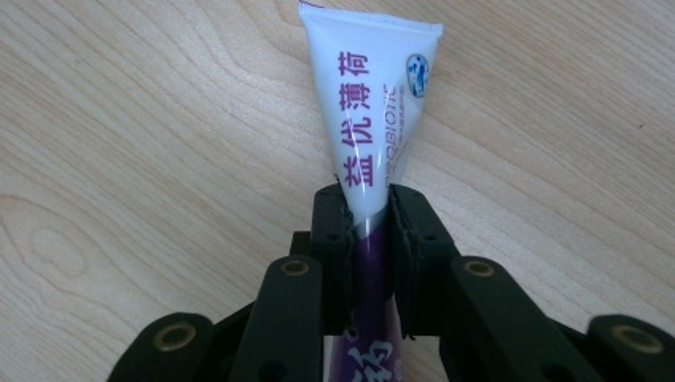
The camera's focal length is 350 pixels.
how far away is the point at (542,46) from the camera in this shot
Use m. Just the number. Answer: 0.127
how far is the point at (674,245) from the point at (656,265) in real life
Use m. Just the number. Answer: 0.009
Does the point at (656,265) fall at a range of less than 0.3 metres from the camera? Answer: yes
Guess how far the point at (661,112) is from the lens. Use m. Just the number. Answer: 0.123
